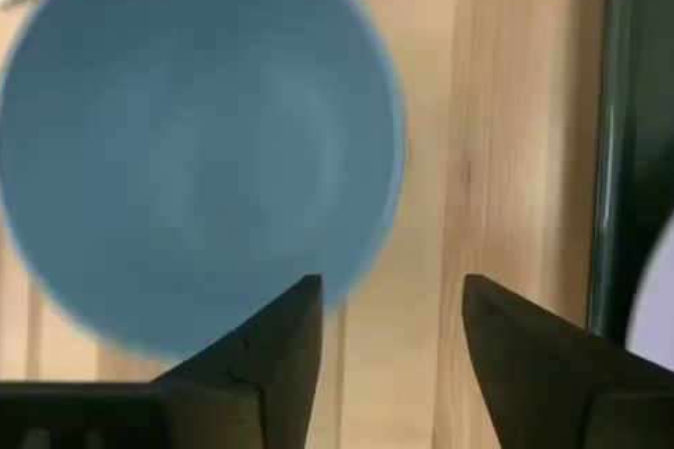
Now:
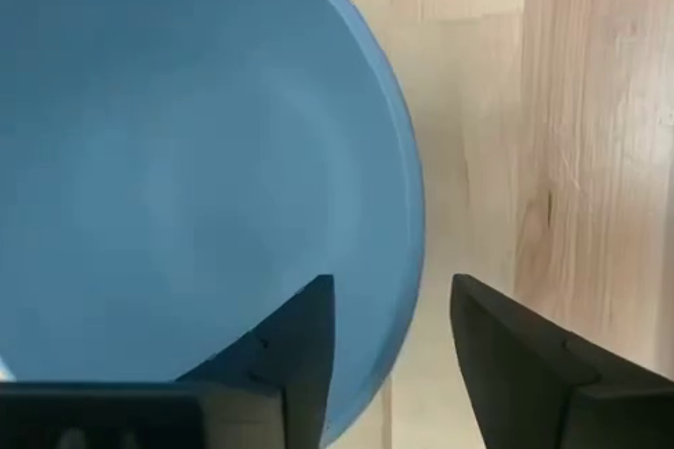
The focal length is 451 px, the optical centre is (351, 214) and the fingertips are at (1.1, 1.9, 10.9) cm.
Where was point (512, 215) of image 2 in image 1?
[442, 182]
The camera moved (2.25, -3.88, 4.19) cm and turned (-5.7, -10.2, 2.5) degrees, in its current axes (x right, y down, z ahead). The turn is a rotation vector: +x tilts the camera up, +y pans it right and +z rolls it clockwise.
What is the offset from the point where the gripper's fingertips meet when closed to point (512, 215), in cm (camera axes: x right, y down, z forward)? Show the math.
In image 1: (442, 182)
Lens distortion: small
With the camera's turn undone = (442, 182) rotated by (5.7, 10.2, -2.5) degrees = (529, 127)
Shift in y = 127 - 215 = -88 px
Pixels from centre = 127 - 214 = -87 px
Depth = (focal length * move down - pixels from centre * move ahead) / shift = (451 * (-3.88) - (-87) * 4.19) / (-88) = (-1749.88 - (-364.53)) / (-88) = -1385.35 / (-88) = 15.7 cm
Right of the camera = (x - centre x) * depth / focal length = (512 - 351) * 15.7 / 451 = 5.6 cm
Down from the camera = (y - centre y) * depth / focal length = (215 - 214) * 15.7 / 451 = 0.0 cm
Offset = (right, down, depth) - fingertips = (5.6, 0.0, 15.7) - (1.1, 1.9, 10.9) = (4.5, -1.9, 4.8) cm
If I closed now, would that point be between the fingertips? no
